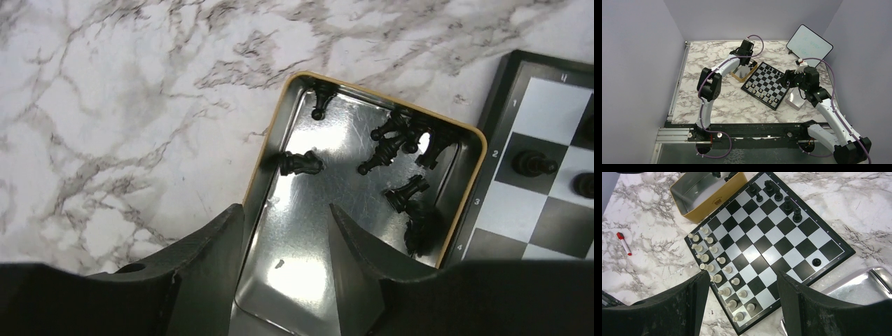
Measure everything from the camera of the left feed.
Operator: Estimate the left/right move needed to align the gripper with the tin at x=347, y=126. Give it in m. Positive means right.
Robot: +0.04
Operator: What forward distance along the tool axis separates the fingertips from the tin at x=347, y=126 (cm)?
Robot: 8
